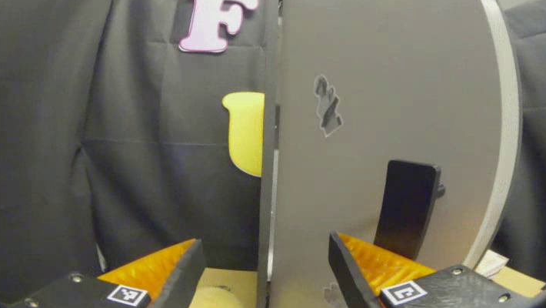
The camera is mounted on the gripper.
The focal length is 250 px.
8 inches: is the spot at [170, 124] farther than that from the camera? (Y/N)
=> Y
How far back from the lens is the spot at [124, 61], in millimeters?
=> 264
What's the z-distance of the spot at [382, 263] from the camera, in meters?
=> 0.103
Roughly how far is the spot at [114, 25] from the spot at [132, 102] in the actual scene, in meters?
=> 0.145
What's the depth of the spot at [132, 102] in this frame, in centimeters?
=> 27.2
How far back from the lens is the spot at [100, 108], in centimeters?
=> 26.2
